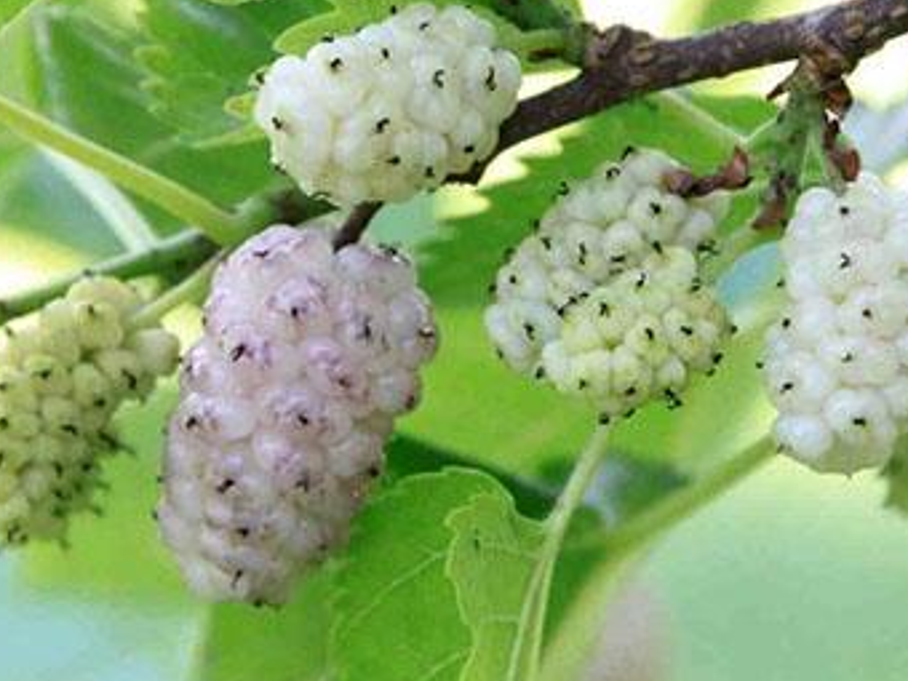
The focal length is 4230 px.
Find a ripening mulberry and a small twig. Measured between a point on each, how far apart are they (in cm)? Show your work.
Ripening mulberry: pixel (289, 409), depth ≈ 26.8 cm
Small twig: pixel (871, 12), depth ≈ 26.6 cm
Difference in the image plane ≈ 4.4 cm
Depth difference = 26.8 − 26.6 = 0.2 cm
Total distance = √(difference in the image plane² + depth difference²) = √(4.4² + 0.2²) = 4.4 cm
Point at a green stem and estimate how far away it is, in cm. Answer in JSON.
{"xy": [102, 161], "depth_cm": 28.7}
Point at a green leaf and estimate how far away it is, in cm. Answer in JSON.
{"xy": [412, 668], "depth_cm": 27.9}
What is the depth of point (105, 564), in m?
0.354
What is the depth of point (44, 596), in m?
0.365
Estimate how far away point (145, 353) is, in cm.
28.6
